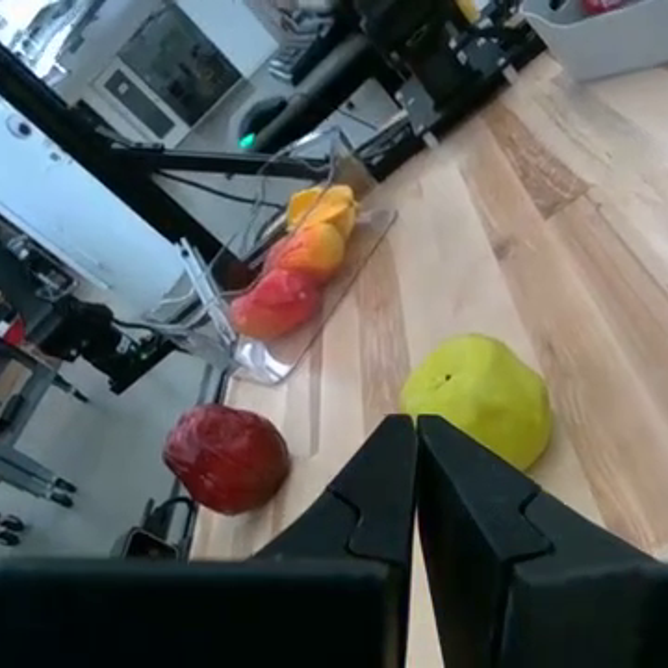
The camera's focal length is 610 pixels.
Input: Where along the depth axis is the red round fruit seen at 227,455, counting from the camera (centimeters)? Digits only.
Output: 42.1
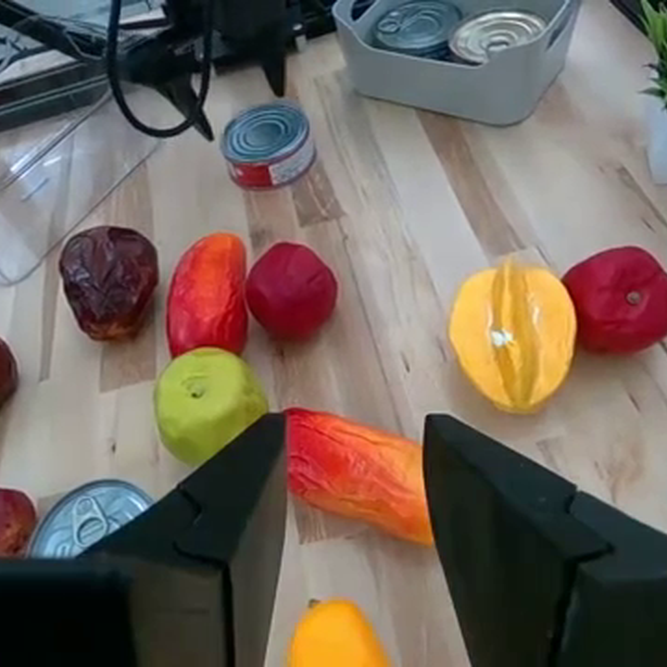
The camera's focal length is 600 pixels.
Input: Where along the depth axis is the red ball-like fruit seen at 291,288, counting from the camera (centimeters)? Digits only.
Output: 40.9
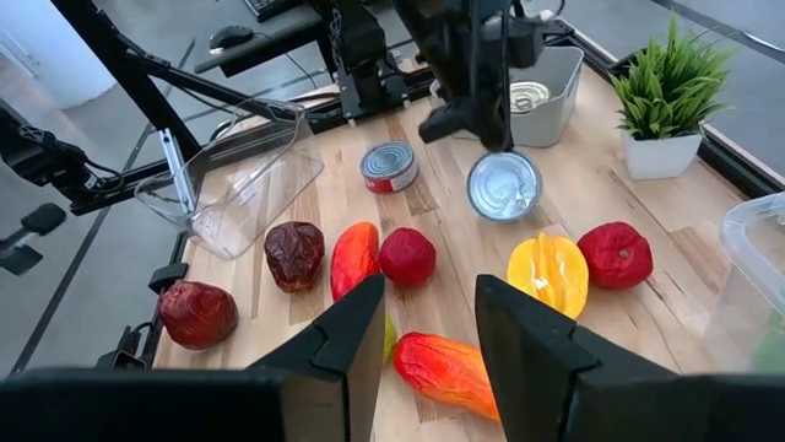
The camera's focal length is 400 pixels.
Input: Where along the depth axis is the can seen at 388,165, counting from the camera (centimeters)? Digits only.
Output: 58.1
